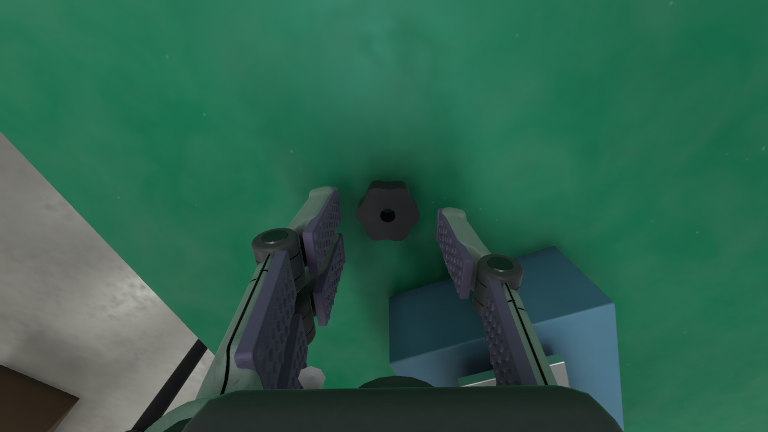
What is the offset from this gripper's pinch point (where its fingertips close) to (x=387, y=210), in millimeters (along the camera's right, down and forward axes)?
(-1, -16, 41)

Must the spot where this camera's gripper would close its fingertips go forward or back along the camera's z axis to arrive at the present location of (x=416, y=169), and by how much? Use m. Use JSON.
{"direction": "forward", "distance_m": 0.033}

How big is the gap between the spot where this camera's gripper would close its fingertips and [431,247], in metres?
0.064

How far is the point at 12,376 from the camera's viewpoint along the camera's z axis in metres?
1.442

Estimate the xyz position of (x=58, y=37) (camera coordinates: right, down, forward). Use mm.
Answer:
(-161, -89, 138)

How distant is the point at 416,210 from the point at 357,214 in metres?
0.033

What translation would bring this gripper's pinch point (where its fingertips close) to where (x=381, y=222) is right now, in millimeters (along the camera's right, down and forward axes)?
(-4, -9, 26)

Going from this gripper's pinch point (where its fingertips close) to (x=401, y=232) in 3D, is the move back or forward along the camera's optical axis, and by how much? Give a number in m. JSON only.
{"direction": "forward", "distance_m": 0.028}

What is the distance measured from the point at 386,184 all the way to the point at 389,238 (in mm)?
31

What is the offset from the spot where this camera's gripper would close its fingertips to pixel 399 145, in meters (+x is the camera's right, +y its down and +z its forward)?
(0.006, -0.053, 0.027)

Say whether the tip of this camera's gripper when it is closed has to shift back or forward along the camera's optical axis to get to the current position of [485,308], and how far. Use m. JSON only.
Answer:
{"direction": "back", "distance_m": 0.042}

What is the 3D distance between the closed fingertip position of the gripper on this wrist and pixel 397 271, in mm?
70

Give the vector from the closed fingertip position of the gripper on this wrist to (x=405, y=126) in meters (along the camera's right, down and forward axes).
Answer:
(0.009, -0.062, 0.023)

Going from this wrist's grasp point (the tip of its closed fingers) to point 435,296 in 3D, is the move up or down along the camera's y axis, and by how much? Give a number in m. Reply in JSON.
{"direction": "down", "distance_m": 0.042}

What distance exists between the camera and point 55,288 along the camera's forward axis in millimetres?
1226

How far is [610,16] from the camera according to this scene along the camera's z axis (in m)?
0.133

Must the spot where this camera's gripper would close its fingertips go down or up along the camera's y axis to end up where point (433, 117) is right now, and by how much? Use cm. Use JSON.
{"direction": "up", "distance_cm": 6.6}

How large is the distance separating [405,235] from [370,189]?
34mm

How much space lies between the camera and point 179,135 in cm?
15.8

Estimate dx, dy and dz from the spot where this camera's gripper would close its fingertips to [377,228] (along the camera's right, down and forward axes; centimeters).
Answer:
(-0.6, -0.5, 2.8)
